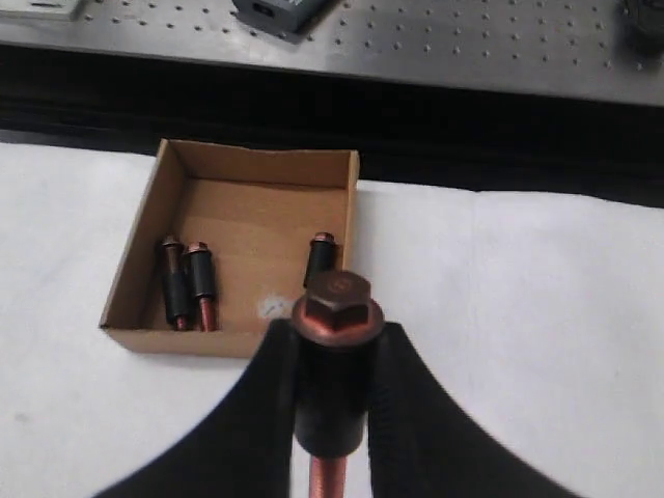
<question>Length of the straight line joining the spot at pixel (148, 344) and the spot at pixel (519, 219)? Answer in m.</question>
<answer>My estimate is 0.285 m.</answer>
<question>Is the spot at pixel (310, 221) less than 1 m away from where the picture was taken? Return a boolean.</question>
<answer>True</answer>
<question>Camera-to-spot at pixel (519, 219) range? Answer in m.</question>
<answer>About 0.400 m.</answer>
<question>Length of the straight line joining the spot at pixel (82, 121) and the spot at pixel (18, 139)? Answer in m.</question>
<answer>The distance is about 0.053 m.</answer>
<question>In terms of depth, which comes first from the camera: the spot at pixel (381, 284) or the spot at pixel (82, 121)?</question>
<answer>Pretty sure it's the spot at pixel (381, 284).</answer>
<question>From the camera, how far is the spot at pixel (18, 139)? Answer in m.</question>
<answer>It's about 0.438 m away.</answer>
<question>Tell me the distance from the viewpoint to the spot at pixel (148, 344). Answer in m.</question>
<answer>Depth: 0.331 m.</answer>
<question>Can you estimate how far the spot at pixel (191, 248) is from the spot at pixel (310, 221)? Answer in m.</question>
<answer>About 0.092 m, straight-line.</answer>
